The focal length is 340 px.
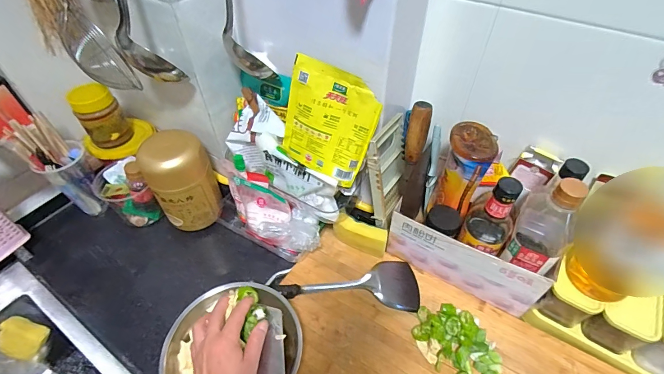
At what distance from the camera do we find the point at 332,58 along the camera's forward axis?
510mm

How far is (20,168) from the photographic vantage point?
0.627 metres

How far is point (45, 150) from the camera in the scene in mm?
613

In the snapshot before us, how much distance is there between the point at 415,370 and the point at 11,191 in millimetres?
766

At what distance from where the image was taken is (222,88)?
60.5cm

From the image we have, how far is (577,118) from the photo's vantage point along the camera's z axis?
0.585 metres

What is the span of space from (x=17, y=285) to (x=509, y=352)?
829 mm

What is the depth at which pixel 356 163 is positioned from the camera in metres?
0.544

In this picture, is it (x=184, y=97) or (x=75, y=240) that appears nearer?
(x=184, y=97)

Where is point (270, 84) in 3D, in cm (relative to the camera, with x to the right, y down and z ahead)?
(-10.5, -17.6, 59.0)

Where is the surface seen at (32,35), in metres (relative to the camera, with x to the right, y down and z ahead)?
(-0.521, -0.263, 0.595)

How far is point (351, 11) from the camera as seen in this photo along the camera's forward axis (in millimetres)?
447

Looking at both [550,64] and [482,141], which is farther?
[550,64]

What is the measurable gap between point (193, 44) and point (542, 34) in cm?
55.3

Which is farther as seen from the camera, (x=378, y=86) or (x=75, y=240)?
(x=75, y=240)

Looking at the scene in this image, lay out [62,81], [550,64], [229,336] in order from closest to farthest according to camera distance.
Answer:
1. [229,336]
2. [550,64]
3. [62,81]

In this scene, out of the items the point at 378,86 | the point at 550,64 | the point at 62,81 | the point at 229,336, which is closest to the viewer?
the point at 229,336

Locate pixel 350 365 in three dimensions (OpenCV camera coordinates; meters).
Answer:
(0.028, 0.266, 0.511)

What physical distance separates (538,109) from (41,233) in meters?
0.970

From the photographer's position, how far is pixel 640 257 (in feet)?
1.345

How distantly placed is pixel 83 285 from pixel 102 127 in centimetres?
29.2

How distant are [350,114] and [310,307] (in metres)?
0.320

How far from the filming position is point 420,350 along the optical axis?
52.4cm
